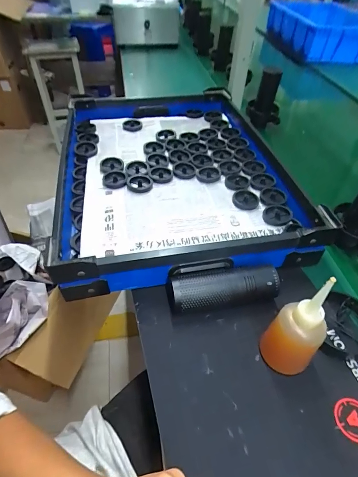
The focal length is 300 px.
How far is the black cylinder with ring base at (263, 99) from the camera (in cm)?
87.2
